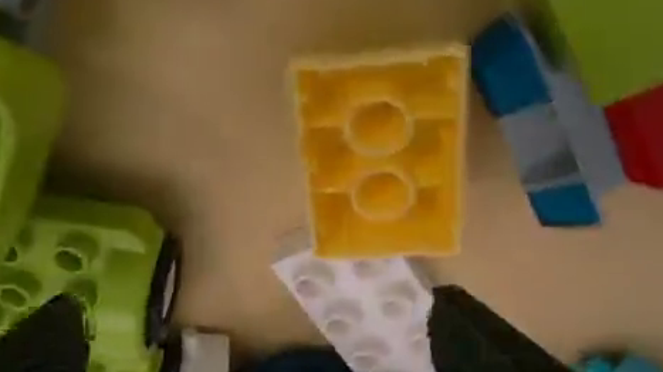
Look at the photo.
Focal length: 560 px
Measure the width of the small yellow block from the image. Answer in cm. Answer in JSON.
Answer: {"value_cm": 3.3}
distance camera the white studded plate
Answer in cm. Answer in JSON.
Answer: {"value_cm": 15.7}
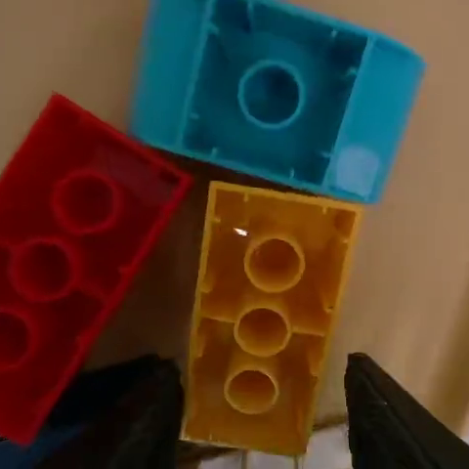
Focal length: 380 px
Measure the width of the upturned yellow block at (263, 330) from the image. Answer in cm. Answer in JSON.
Answer: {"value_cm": 3.2}
distance camera the blue block at (271, 95)
Answer in cm. Answer in JSON.
Answer: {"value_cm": 8.2}
